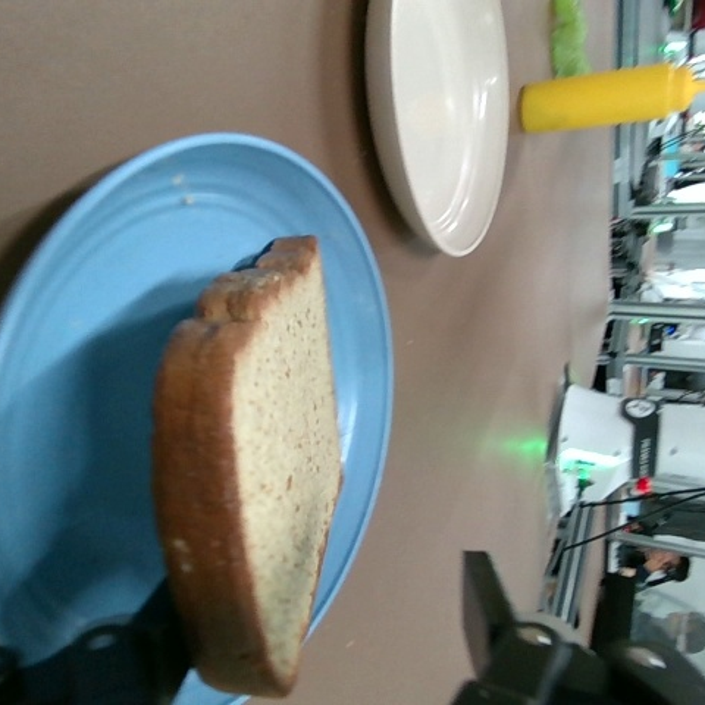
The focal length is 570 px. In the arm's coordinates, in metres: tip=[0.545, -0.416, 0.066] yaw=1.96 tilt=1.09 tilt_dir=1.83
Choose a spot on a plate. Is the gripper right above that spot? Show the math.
Plate: pixel (63, 558)
Spot straight below the gripper: (320, 569)
Error right in the image: about -0.040 m
Error up in the image: about 0.010 m
Image right, in the arm's axes = (cos(yaw), sin(yaw)) = (cos(1.96), sin(1.96)) = (-0.379, 0.925)
Image up, in the arm's axes = (-sin(yaw), cos(yaw)) = (-0.925, -0.379)
Move = error right * image right + error up * image up = -0.040 * (-0.379, 0.925) + 0.010 * (-0.925, -0.379) = (0.006, -0.041) m
Goal = tip + move = (0.545, -0.416) + (0.006, -0.041) = (0.551, -0.457) m
Length of the move = sqrt(0.006^2 + (-0.041)^2) = 0.041 m
Lined up (within 0.02 m)? 0.041 >= 0.02, so no
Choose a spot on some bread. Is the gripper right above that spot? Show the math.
Bread: pixel (246, 436)
Spot straight below the gripper: (320, 569)
Error right in the image: about -0.047 m
Error up in the image: about 0.059 m
Image right, in the arm's axes = (cos(yaw), sin(yaw)) = (cos(1.96), sin(1.96)) = (-0.379, 0.925)
Image up, in the arm's axes = (-sin(yaw), cos(yaw)) = (-0.925, -0.379)
Move = error right * image right + error up * image up = -0.047 * (-0.379, 0.925) + 0.059 * (-0.925, -0.379) = (-0.037, -0.066) m
Goal = tip + move = (0.545, -0.416) + (-0.037, -0.066) = (0.508, -0.482) m
Length of the move = sqrt((-0.037)^2 + (-0.066)^2) = 0.076 m
Lined up (within 0.02 m)? 0.076 >= 0.02, so no
